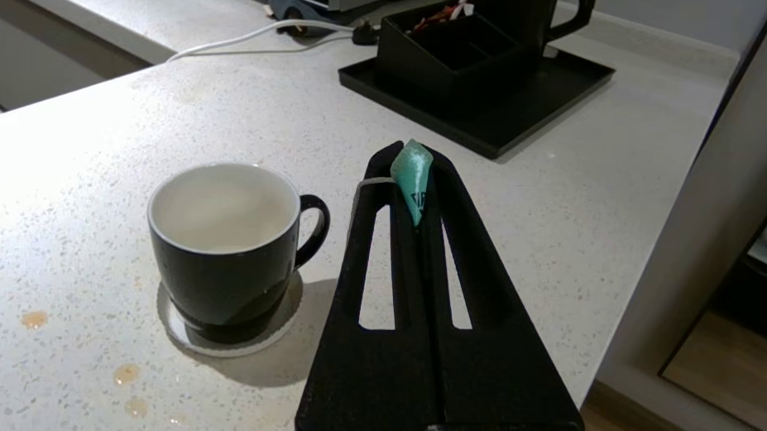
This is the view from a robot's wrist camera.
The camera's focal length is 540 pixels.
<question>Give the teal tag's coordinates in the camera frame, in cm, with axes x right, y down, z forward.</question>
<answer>(0.9, -0.6, 10.9)</answer>
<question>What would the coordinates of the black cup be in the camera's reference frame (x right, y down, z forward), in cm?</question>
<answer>(-9.2, 1.1, 36.3)</answer>
